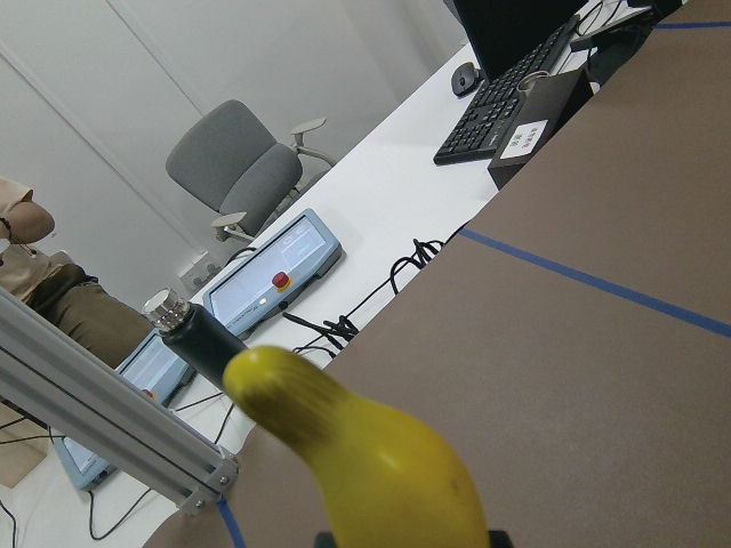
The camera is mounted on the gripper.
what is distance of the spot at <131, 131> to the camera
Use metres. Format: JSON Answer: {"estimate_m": 2.160}
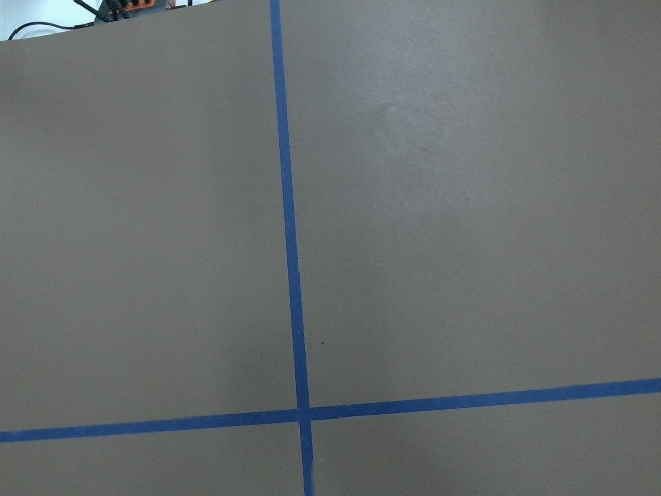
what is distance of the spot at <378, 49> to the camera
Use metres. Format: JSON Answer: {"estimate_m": 0.442}
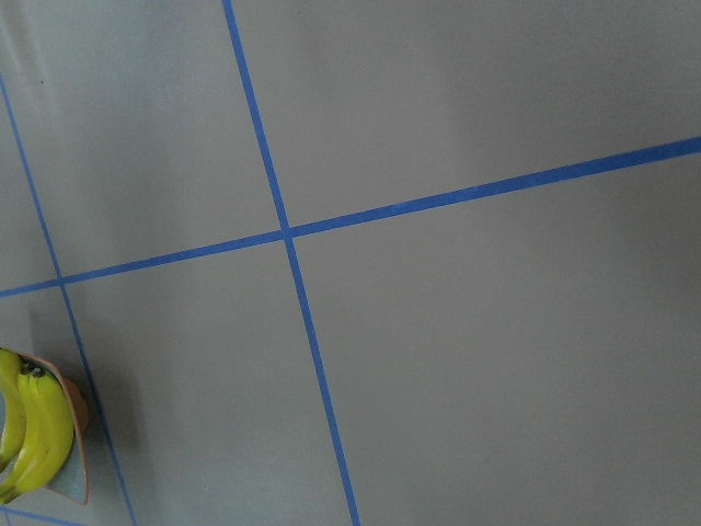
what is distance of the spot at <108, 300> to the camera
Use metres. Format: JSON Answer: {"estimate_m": 0.663}
